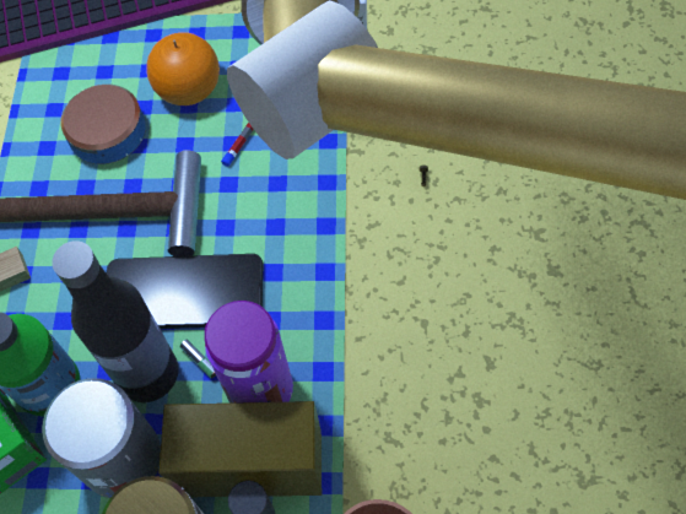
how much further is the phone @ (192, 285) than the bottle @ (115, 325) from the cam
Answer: 17.7 cm
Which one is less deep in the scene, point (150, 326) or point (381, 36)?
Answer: Point (150, 326)
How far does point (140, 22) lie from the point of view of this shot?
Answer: 104.4 cm
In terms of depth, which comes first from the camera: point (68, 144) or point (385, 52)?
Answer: Point (385, 52)
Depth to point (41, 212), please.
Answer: 91.4 cm
